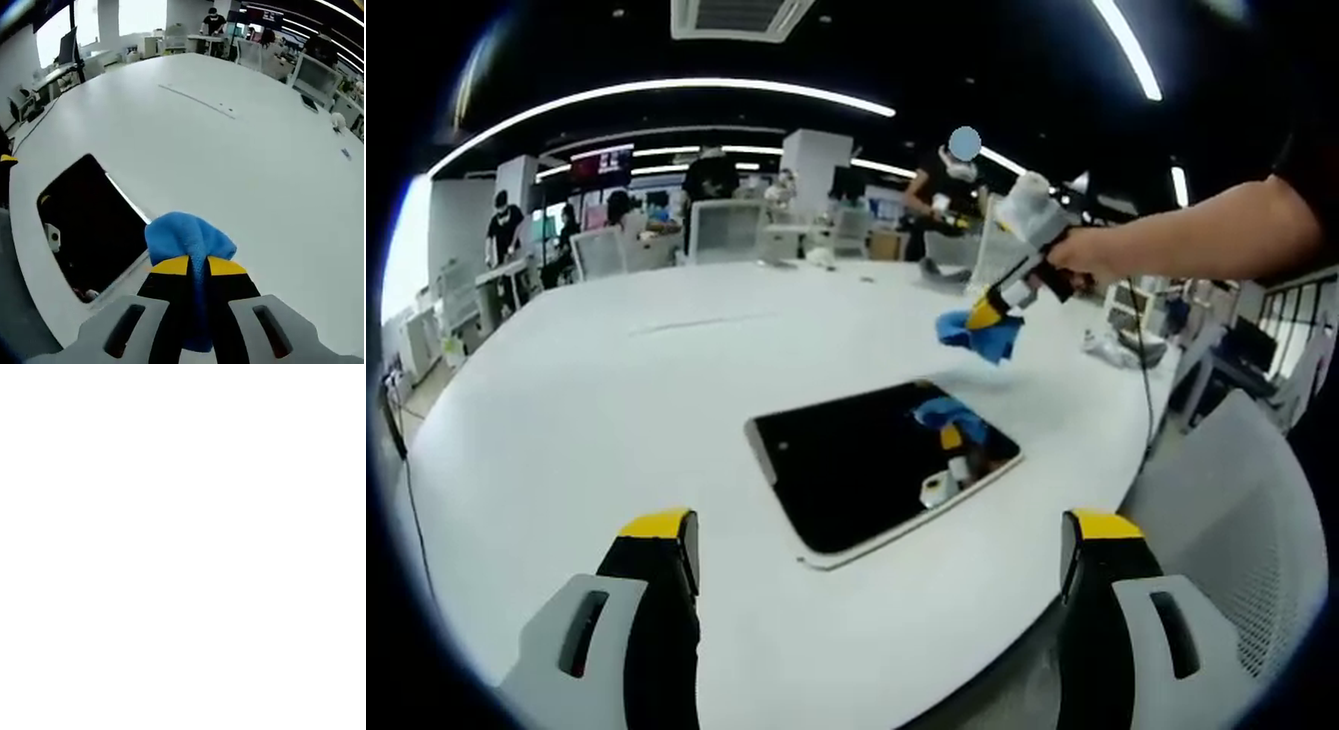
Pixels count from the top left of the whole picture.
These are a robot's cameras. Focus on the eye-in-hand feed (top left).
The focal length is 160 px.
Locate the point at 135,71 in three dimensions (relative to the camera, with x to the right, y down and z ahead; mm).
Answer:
(-227, -520, 603)

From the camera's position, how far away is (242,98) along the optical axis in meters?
0.44

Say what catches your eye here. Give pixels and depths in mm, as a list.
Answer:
- crumpled blue cleaning cloth (187, 236): 116 mm

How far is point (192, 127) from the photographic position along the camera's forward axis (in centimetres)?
33.4

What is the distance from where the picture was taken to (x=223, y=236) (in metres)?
0.12

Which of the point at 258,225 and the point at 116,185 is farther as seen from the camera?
the point at 116,185

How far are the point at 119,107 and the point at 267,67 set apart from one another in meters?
2.21

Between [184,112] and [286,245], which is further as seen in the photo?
[184,112]

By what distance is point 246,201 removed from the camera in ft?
0.77

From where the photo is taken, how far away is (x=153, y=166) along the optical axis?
10.65 inches

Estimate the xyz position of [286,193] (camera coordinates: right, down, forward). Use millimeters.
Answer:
(184, 20, 241)

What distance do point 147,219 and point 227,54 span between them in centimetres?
454.2

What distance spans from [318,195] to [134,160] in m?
0.37

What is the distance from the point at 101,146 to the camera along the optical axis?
30.1cm

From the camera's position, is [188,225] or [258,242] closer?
[188,225]

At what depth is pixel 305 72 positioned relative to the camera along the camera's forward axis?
900mm

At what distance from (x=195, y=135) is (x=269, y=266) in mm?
272

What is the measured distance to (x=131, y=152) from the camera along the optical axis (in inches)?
11.39
